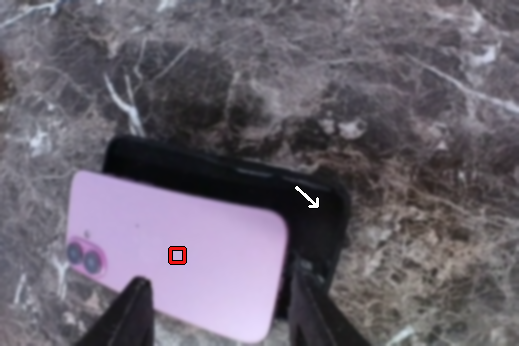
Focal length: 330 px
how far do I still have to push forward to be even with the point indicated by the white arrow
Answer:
2.1in
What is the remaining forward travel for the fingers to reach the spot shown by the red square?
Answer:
2.1in
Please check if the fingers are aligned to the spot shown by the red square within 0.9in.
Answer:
no
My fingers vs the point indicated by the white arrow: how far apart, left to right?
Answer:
right: 1.7in
